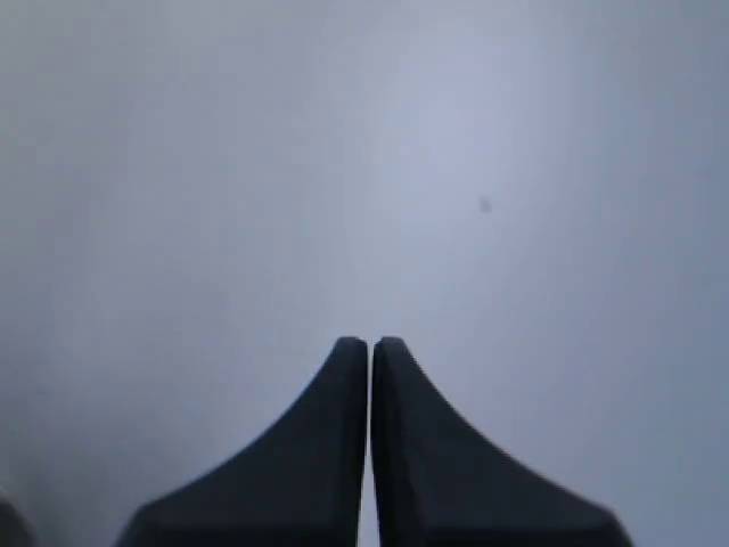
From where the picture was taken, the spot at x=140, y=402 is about 0.244 m away.
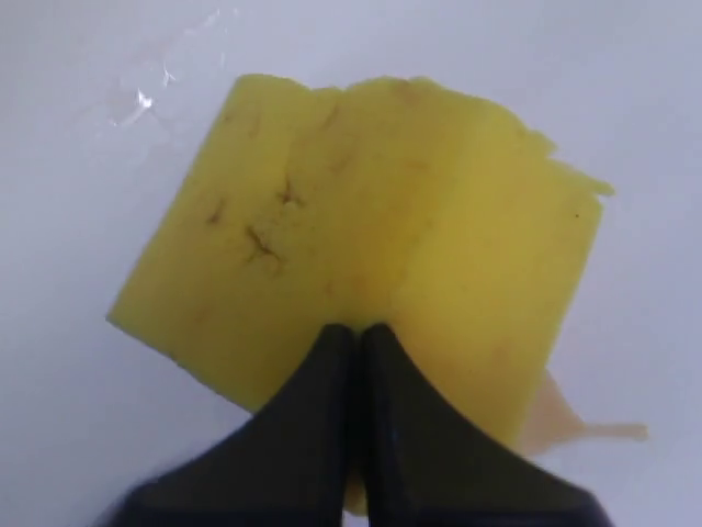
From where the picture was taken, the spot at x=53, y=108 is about 0.352 m away.
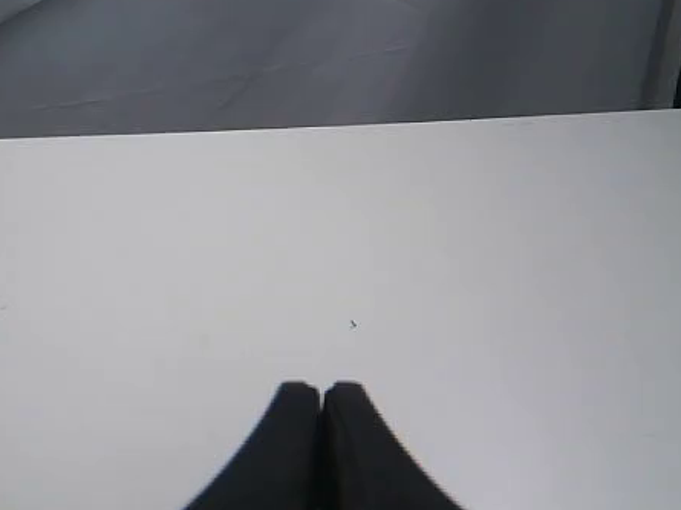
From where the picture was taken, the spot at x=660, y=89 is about 1.254 m away.
